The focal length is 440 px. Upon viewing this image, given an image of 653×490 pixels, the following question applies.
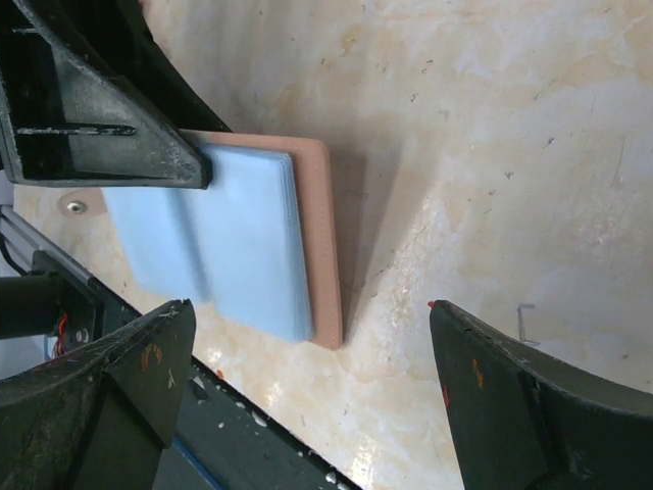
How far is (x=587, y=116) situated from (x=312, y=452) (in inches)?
7.85

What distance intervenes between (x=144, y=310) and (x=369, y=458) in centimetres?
23.4

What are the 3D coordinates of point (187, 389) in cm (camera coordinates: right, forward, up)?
(-10.0, 31.2, -10.3)

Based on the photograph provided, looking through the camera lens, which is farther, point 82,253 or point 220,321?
point 82,253

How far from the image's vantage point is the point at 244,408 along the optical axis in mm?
270

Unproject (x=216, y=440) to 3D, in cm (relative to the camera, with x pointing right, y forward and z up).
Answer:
(-7.2, 28.7, -12.8)

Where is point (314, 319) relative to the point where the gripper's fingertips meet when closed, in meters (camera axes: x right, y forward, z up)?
(0.000, 0.061, -0.014)

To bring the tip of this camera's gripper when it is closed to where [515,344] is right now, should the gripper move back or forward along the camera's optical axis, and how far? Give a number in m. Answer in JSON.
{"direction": "back", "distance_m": 0.043}

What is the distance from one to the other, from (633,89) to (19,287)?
500mm

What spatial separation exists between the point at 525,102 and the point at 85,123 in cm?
18.1

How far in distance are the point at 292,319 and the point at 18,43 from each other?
0.162m

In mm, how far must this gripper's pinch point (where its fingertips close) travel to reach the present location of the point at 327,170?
58

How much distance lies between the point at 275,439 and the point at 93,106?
0.640ft

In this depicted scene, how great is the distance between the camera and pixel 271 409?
25.4 centimetres

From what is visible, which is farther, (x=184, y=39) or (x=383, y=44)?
(x=184, y=39)

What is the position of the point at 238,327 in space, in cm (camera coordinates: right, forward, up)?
(-5.5, 27.4, -5.1)

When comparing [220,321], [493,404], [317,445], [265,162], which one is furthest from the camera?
[220,321]

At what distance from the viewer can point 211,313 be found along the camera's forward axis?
0.294m

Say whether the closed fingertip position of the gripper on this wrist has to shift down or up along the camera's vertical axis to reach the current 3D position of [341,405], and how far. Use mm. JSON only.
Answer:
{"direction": "down", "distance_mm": 59}

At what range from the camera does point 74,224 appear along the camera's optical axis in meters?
0.462

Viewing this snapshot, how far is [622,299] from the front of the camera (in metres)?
0.141

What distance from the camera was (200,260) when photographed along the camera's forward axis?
0.752 ft

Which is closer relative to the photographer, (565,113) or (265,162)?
(565,113)

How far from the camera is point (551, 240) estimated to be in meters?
0.155

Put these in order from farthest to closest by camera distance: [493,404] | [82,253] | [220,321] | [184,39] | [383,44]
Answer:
[82,253] > [184,39] > [220,321] > [383,44] > [493,404]

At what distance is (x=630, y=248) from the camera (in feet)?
0.460

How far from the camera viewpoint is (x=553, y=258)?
155 millimetres
